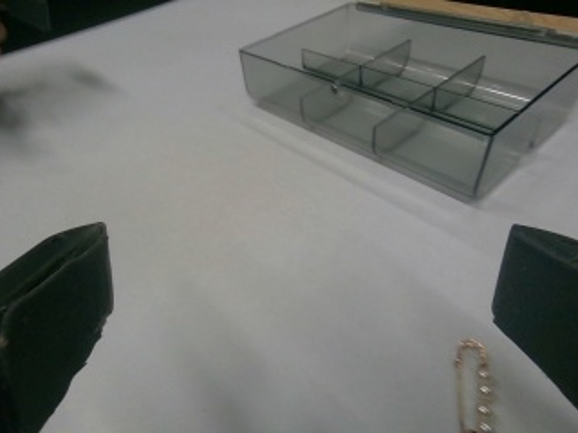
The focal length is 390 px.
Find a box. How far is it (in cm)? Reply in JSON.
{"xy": [436, 91], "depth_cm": 24.7}
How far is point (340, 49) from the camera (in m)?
0.344
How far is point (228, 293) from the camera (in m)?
0.184
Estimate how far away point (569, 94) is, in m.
0.221
